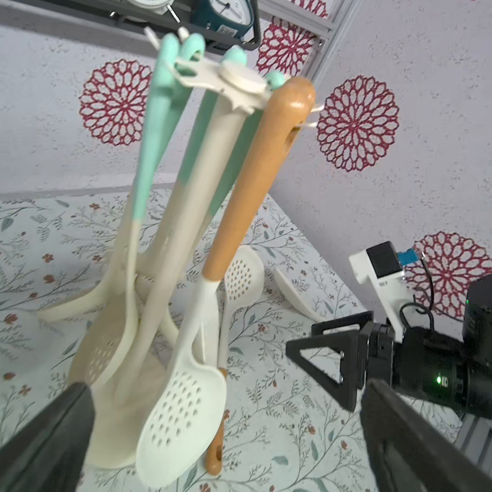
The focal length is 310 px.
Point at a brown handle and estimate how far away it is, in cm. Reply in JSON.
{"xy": [291, 101], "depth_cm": 14.2}
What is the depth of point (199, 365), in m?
0.29
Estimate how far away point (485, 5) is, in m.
0.54
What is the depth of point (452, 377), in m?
0.26
